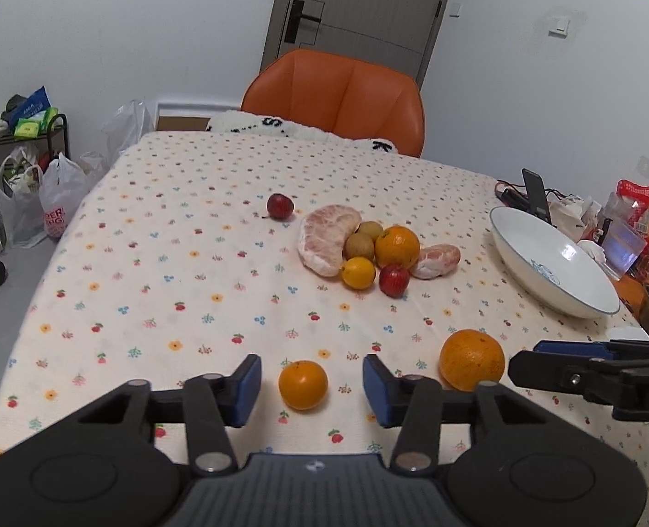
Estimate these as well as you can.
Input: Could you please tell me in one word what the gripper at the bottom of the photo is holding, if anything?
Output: Nothing
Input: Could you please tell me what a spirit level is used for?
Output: Checking whether surfaces are level
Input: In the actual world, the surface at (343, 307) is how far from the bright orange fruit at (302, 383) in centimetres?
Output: 8.8 cm.
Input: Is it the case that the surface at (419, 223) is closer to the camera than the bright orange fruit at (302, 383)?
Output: Nope.
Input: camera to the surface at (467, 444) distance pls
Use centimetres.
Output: 16.5 cm.
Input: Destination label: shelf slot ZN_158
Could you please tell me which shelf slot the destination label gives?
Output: The label gives shelf slot ZN_158.
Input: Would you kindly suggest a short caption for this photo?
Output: Assorted fruit on a patterned tablecloth
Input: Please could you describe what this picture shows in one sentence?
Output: A black gripper reaches over a table with a flower-patterned cloth, where various fruits and a white dish sit in front of an orange-brown chair.
